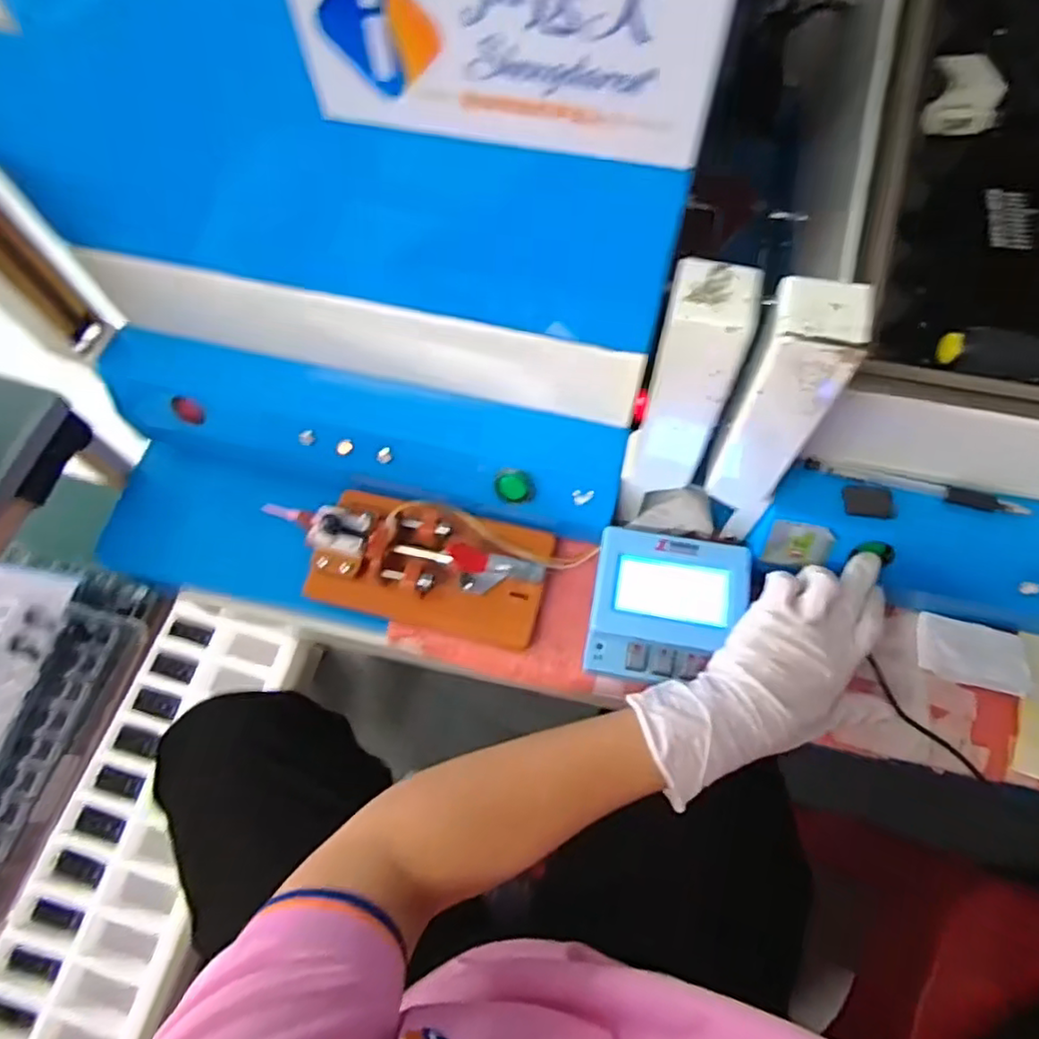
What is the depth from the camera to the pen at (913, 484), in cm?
41.6
